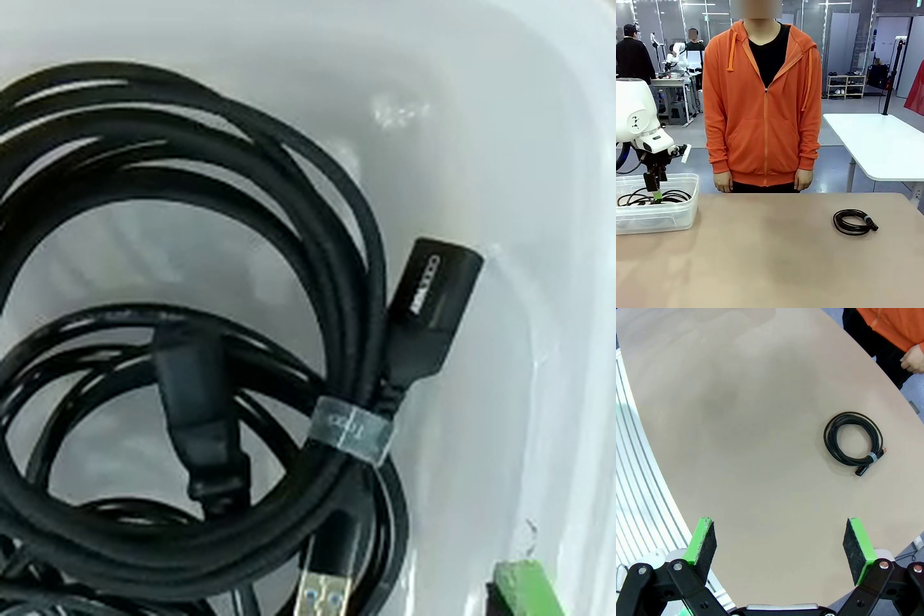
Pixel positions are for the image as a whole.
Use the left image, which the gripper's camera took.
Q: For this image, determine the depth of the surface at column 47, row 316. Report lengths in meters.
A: 0.263
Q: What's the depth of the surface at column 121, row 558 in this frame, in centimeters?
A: 21.1
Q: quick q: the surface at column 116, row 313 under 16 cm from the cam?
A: no
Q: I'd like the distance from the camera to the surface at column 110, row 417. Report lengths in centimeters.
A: 26.9
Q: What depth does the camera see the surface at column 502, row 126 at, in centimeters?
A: 24.9
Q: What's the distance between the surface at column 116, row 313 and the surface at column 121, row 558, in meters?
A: 0.066
